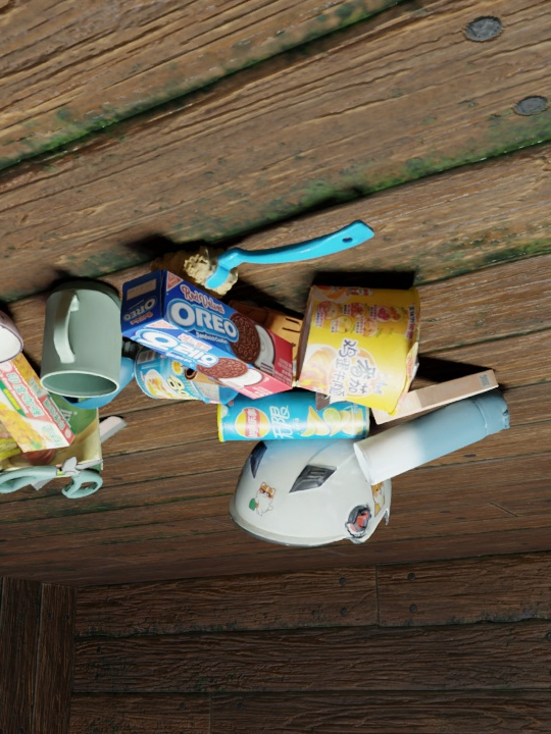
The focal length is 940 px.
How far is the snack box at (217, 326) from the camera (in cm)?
93.6
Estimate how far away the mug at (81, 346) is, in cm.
97.5
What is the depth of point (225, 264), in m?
0.849
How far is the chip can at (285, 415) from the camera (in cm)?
132.5
